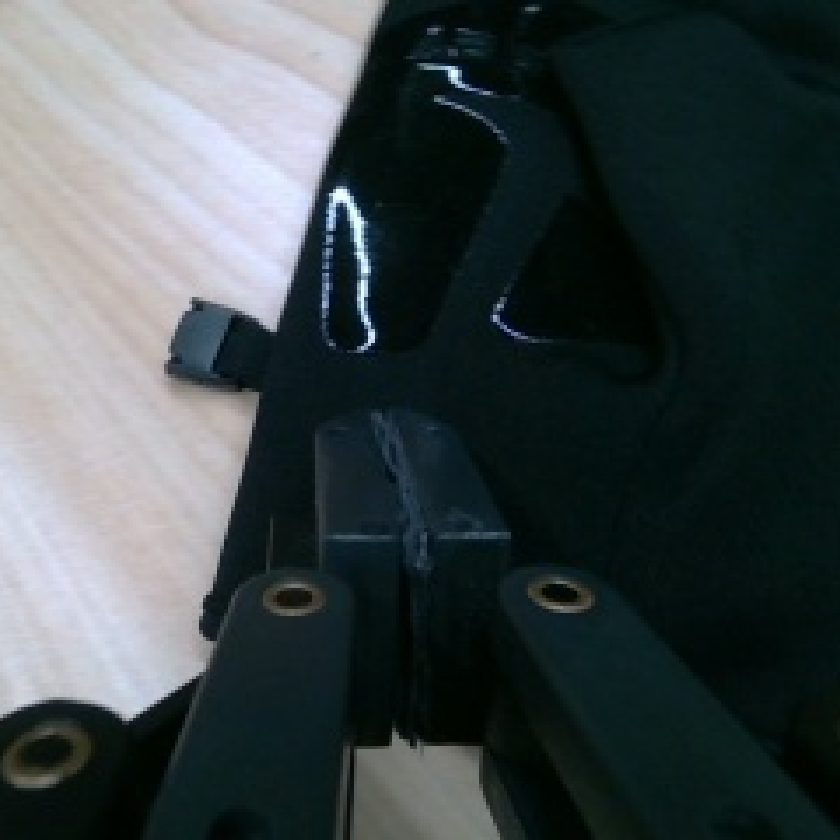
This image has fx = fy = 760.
The small strap buckle is at a depth of 13 cm.
